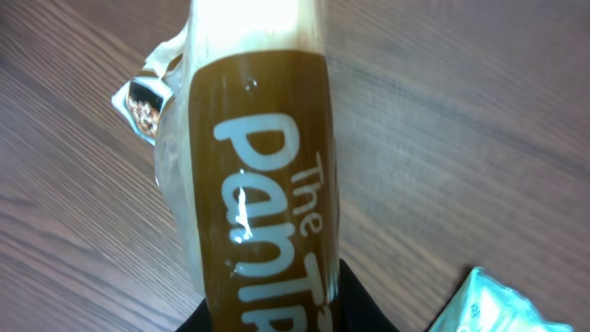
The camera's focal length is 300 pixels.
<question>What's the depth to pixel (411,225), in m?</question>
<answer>0.230m</answer>
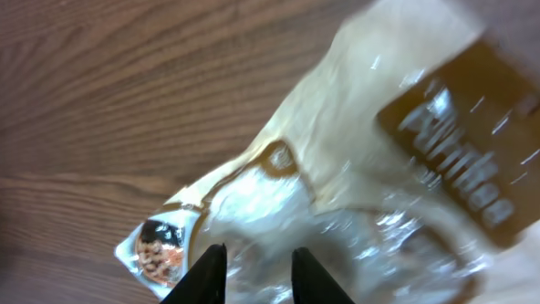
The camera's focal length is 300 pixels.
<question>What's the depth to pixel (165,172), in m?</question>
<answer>0.204m</answer>
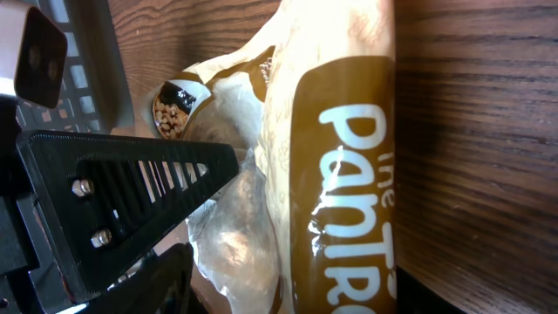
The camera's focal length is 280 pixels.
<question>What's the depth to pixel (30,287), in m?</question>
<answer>0.102m</answer>
